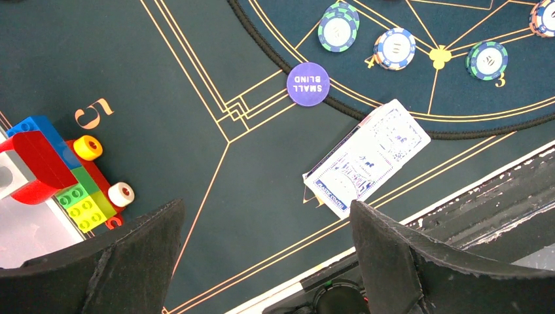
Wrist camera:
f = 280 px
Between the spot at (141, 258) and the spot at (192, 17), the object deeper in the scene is the spot at (192, 17).
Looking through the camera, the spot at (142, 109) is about 32.2 cm away.
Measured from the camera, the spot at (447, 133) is 32.2 cm away.
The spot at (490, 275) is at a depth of 5.4 cm.
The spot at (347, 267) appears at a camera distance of 35.4 cm.
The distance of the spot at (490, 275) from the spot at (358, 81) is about 28.5 cm.
